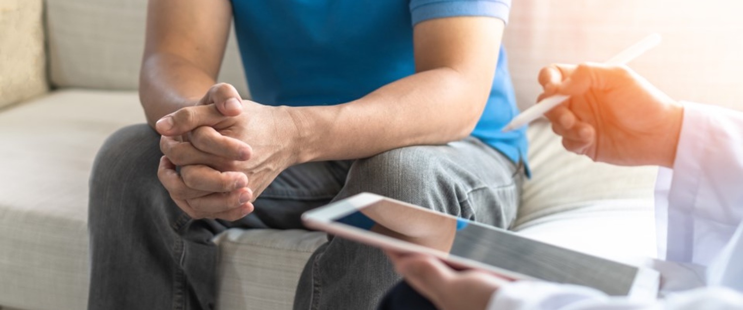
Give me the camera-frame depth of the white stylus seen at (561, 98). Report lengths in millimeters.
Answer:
Maybe 1107 millimeters.
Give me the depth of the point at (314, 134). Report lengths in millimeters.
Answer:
Maybe 1160 millimeters.
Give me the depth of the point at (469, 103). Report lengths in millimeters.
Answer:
Maybe 1236 millimeters.
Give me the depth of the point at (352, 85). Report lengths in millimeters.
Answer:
Maybe 1342 millimeters.
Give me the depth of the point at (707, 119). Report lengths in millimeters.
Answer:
Maybe 1066 millimeters.
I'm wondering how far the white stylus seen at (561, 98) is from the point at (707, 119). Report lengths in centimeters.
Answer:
My estimate is 12.1 centimeters.
